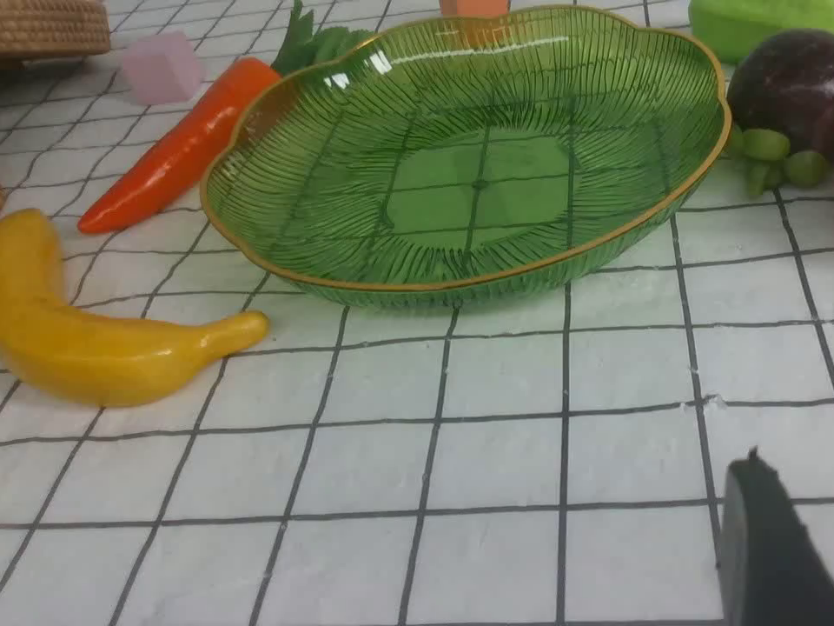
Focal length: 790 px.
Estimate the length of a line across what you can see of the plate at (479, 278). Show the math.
Actual size ≈ 23.6 cm
Opposite edges: (203, 206), (730, 110)
Apparent size = √((730 - 203)² + (206 - 110)²) = 536 px
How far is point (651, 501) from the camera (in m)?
0.25
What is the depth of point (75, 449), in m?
0.31
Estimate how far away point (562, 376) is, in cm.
29.9
